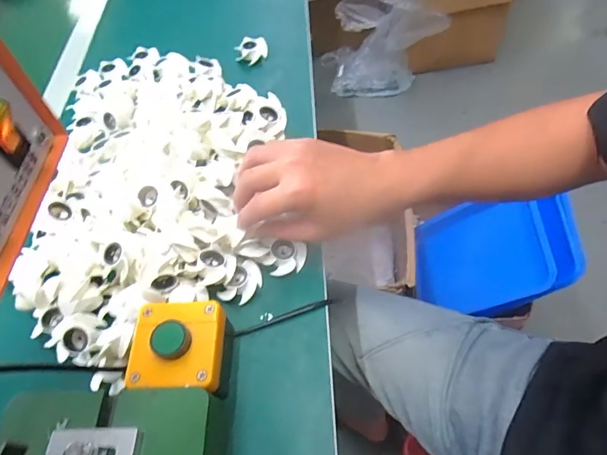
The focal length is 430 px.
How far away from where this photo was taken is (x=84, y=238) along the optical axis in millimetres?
420

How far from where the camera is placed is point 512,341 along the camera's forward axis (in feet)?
1.659

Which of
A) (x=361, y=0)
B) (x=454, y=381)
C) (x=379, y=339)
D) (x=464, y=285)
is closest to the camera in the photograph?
(x=454, y=381)

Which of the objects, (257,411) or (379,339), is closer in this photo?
(257,411)

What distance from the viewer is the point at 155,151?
0.471m

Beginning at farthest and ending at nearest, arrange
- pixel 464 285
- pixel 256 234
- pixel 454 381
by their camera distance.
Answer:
pixel 464 285
pixel 454 381
pixel 256 234

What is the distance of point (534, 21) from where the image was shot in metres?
1.535

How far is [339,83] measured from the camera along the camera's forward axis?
62.97 inches

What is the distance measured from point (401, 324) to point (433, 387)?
8.4 centimetres

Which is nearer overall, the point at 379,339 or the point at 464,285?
the point at 379,339

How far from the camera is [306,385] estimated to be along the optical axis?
0.355m

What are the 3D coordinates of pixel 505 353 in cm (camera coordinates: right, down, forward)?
(22.6, 14.1, 47.7)

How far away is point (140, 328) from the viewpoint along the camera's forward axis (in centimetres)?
33.9

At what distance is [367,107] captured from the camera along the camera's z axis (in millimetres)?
1648

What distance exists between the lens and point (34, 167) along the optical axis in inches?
6.61

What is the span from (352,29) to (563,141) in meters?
1.150

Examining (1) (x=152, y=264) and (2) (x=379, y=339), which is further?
(2) (x=379, y=339)

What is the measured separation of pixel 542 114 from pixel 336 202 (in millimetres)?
199

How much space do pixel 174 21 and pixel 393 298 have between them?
753 millimetres

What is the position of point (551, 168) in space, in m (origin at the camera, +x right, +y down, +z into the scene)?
(0.214, -0.051, 0.368)

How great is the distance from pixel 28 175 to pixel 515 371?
1.545 feet

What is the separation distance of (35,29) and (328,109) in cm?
116.9

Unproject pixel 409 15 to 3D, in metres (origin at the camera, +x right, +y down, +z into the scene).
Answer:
(0.330, -0.660, 1.326)
